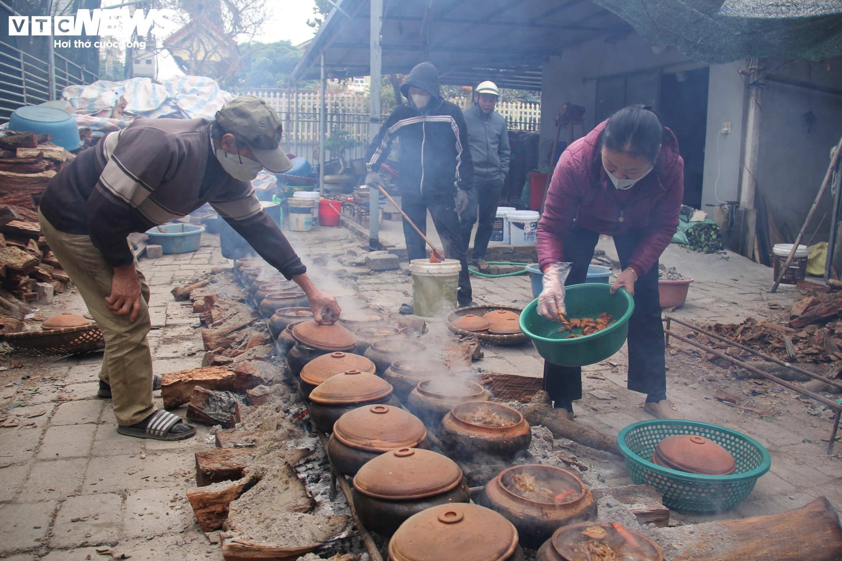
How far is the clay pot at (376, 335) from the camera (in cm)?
365.0
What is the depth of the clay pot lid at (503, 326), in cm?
468.0
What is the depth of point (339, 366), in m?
2.887
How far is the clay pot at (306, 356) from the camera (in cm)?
318.4
